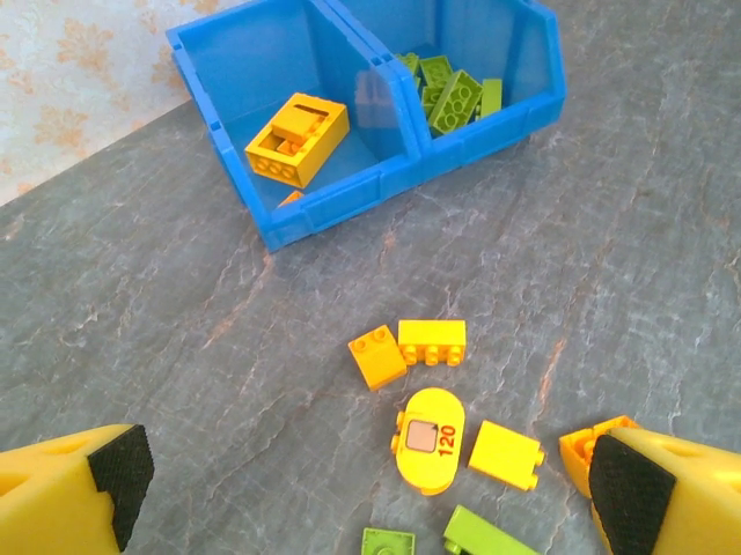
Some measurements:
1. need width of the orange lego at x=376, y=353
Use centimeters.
3.1
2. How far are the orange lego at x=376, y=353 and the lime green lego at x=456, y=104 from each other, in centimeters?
27.4
